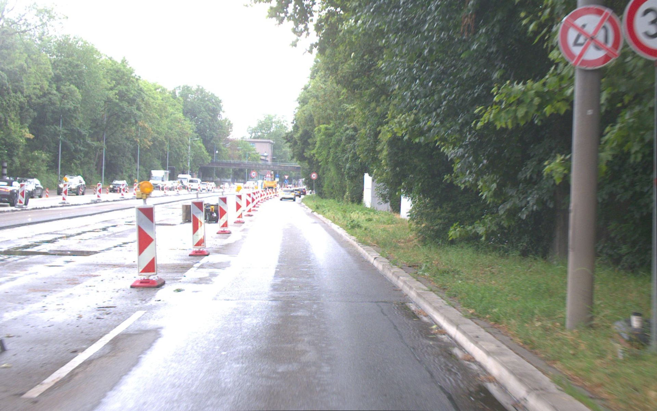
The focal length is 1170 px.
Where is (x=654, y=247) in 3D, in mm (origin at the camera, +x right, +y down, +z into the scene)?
(5002, 699, 17862)

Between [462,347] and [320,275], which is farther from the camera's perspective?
[320,275]

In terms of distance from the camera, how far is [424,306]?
627 inches

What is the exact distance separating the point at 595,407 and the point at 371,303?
8636mm

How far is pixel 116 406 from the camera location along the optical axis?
8240 millimetres

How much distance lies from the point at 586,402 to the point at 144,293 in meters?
11.3

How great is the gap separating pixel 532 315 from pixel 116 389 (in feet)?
17.4

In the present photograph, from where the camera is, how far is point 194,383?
919 cm

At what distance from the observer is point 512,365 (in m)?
9.39

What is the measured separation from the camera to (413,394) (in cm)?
890

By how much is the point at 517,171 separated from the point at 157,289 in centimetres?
692

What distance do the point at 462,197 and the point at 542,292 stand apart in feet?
41.3

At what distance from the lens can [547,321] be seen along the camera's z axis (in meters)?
12.2

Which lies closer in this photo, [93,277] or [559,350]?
[559,350]

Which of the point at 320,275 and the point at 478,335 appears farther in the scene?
the point at 320,275

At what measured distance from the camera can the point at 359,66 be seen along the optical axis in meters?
27.3

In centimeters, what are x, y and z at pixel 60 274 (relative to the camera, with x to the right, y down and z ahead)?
(-445, 121, 1964)

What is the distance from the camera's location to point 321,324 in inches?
527

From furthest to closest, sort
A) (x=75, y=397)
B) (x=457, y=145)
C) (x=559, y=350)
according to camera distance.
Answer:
(x=457, y=145) → (x=559, y=350) → (x=75, y=397)

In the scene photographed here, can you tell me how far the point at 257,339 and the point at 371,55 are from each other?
16.2 meters

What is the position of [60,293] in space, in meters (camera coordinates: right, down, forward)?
(-3.78, 1.29, 16.67)

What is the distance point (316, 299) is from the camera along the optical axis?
1628 cm

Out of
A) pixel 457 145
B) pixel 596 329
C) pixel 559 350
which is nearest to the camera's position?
pixel 559 350
